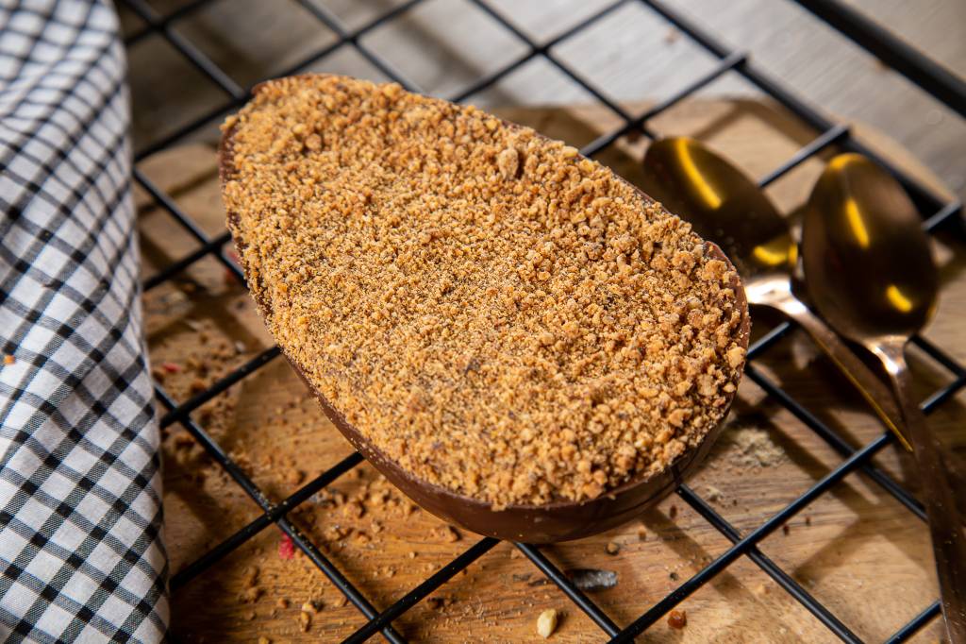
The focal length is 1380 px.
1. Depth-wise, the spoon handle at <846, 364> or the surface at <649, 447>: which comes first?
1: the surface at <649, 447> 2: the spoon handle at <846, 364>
1
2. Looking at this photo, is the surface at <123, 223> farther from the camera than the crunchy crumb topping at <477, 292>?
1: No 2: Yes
2
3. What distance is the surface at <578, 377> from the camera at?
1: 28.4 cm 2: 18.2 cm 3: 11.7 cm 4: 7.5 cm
1
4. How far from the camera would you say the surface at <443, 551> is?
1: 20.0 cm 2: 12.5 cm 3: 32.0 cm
3
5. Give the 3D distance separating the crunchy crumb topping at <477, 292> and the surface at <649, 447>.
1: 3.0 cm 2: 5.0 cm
2
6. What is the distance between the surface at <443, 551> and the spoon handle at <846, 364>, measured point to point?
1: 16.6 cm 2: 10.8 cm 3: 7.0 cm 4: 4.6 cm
2
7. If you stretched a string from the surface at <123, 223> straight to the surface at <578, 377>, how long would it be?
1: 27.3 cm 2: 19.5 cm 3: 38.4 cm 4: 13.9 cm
4
